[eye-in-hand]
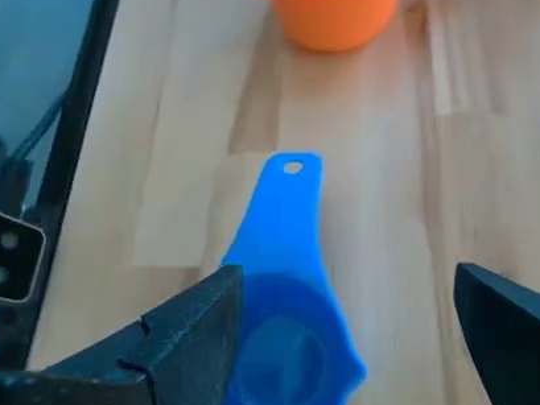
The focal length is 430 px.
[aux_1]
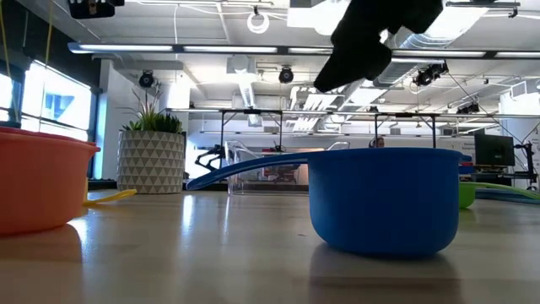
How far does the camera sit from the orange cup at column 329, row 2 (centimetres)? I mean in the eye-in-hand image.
about 22.7 centimeters
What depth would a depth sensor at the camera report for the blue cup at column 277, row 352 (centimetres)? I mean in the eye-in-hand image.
about 19.8 centimeters
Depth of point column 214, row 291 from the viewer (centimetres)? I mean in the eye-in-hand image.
about 8.8 centimeters
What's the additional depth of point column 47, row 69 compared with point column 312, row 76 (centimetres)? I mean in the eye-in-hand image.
about 5.8 centimeters
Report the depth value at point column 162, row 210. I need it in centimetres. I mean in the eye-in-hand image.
about 26.1 centimeters
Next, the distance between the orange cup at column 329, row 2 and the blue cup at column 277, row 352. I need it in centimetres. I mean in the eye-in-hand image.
about 18.2 centimeters
